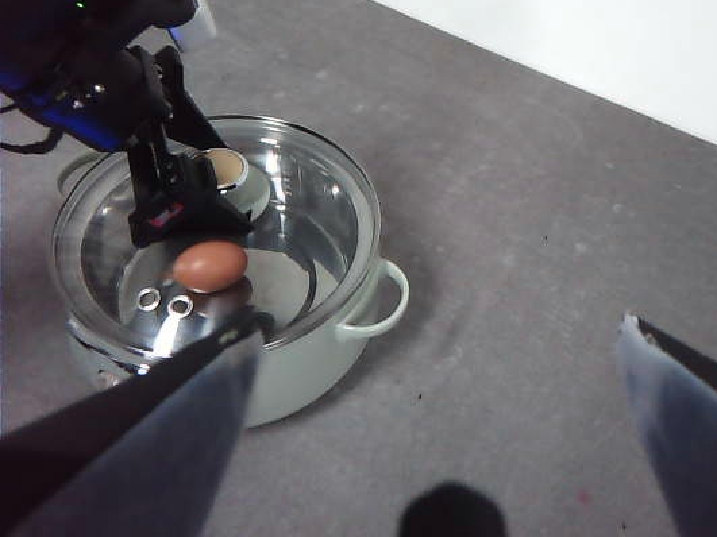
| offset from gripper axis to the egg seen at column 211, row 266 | left 17.6 centimetres and down 13.6 centimetres |
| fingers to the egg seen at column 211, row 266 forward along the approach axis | 30.4 centimetres |
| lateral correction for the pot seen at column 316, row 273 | left |
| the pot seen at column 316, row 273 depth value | 56.5 centimetres |
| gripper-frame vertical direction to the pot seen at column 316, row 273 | down |
